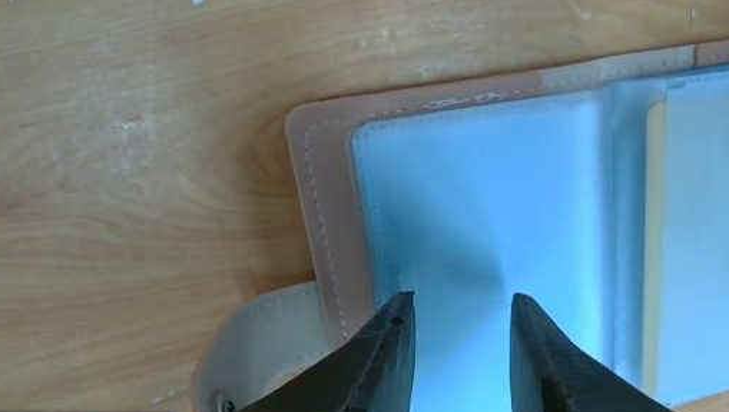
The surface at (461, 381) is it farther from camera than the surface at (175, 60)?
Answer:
Yes.
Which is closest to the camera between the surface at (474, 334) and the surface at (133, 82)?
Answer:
The surface at (133, 82).
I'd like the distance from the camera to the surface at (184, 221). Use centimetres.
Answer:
14.3cm.
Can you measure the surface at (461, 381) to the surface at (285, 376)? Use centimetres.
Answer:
4.5cm.
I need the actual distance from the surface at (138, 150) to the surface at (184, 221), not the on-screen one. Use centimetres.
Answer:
1.7cm.
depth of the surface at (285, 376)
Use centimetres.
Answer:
15.2cm.
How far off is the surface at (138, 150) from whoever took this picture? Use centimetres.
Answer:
13.8cm.
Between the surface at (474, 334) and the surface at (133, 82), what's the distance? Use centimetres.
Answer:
9.7cm.
